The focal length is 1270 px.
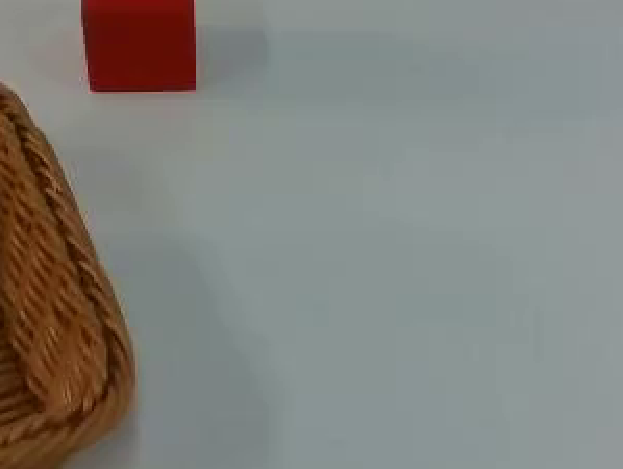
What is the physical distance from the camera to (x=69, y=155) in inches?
21.79

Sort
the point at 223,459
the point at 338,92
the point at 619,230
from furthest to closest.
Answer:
1. the point at 338,92
2. the point at 619,230
3. the point at 223,459

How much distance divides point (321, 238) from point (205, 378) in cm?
8.7

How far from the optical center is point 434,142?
0.57 meters

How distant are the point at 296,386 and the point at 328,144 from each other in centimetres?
13.6

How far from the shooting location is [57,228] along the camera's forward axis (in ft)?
1.44

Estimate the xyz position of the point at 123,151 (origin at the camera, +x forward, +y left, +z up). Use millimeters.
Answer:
(556, 82, 37)

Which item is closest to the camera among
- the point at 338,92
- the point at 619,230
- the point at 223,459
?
the point at 223,459

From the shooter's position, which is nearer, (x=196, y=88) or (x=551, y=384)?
(x=551, y=384)

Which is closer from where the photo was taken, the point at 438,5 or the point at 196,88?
the point at 196,88

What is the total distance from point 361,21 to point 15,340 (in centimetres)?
25.9

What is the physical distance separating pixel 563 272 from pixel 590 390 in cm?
6.0

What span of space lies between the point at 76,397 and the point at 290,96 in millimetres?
224

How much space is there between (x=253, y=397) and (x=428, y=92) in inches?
7.66

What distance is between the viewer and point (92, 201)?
534 mm

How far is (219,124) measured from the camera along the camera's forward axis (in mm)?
573

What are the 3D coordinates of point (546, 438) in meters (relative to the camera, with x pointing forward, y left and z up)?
(0.463, -0.085, -0.074)

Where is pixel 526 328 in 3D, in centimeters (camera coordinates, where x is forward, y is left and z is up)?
(49.9, -8.3, -3.7)

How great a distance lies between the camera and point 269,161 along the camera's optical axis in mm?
558

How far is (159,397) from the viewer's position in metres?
0.47

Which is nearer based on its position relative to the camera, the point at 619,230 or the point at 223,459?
the point at 223,459

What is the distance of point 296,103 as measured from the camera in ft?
1.92

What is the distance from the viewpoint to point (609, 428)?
1.535ft
